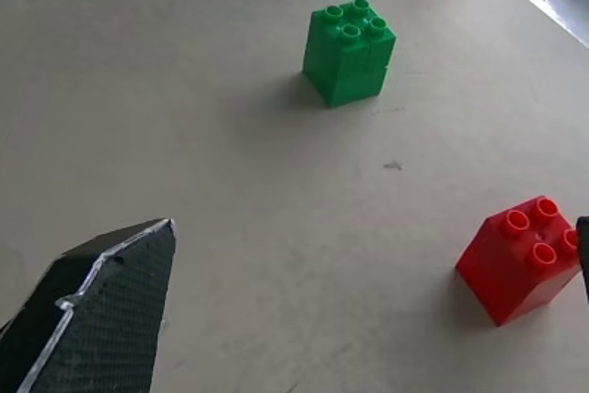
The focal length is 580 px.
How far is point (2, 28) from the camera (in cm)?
28.2
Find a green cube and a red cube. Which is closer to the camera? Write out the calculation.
Green cube: pixel (348, 49), depth ≈ 25.7 cm
Red cube: pixel (522, 258), depth ≈ 20.4 cm
Compare the depths: 20.4 < 25.7
Answer: red cube
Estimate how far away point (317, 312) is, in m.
0.214
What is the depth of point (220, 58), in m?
0.290
